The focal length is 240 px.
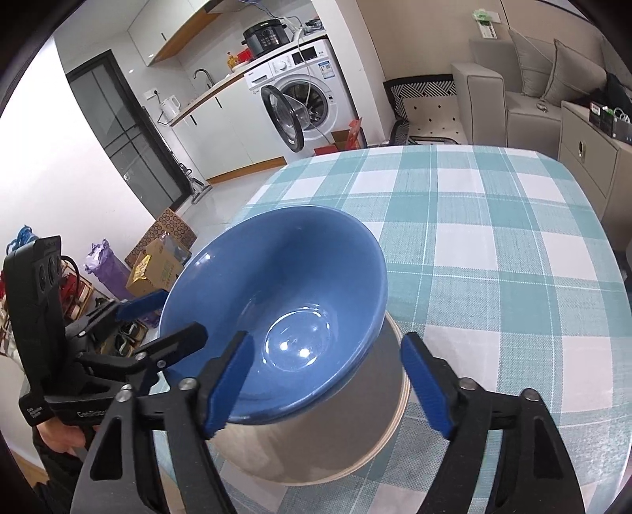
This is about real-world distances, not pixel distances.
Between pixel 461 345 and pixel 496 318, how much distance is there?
0.05 m

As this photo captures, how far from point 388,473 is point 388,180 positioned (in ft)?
1.35

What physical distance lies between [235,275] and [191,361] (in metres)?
0.09

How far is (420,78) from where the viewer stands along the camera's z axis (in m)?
1.23

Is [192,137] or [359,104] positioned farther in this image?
[192,137]

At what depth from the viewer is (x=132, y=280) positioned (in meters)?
0.95

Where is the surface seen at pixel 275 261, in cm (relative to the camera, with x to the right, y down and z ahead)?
(-4.6, -1.0, 21.5)

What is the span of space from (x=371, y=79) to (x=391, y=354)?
5.050ft

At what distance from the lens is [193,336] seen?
0.439 ft

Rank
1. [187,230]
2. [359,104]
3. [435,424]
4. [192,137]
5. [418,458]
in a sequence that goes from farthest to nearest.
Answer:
[192,137], [187,230], [359,104], [418,458], [435,424]

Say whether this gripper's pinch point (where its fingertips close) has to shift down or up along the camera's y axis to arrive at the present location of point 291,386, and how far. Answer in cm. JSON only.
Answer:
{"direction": "down", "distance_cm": 4.4}

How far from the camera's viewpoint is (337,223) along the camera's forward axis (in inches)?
6.91

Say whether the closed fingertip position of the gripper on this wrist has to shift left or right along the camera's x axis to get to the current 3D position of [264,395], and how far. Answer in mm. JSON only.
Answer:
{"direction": "left", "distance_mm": 46}

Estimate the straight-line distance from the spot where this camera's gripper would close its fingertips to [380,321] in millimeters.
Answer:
33

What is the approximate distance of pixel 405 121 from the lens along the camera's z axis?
155.1cm

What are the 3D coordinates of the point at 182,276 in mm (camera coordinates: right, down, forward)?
(-125, 3, 182)

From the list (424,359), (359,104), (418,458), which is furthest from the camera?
(359,104)

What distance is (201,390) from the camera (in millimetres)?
67

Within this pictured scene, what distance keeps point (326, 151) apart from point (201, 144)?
1.52m

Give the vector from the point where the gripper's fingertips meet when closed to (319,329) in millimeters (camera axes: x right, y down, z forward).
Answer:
(-7, 7, 57)

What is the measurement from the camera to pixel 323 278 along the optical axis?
19.7 cm

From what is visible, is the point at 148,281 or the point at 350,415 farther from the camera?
the point at 148,281

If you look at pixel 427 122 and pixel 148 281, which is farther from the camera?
pixel 427 122

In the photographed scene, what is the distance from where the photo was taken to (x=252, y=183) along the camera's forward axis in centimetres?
186.1

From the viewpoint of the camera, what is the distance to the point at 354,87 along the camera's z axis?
1092 mm

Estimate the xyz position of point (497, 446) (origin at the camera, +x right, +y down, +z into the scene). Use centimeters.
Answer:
(13.7, 13.9, 11.9)

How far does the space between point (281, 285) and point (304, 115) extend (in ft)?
4.50
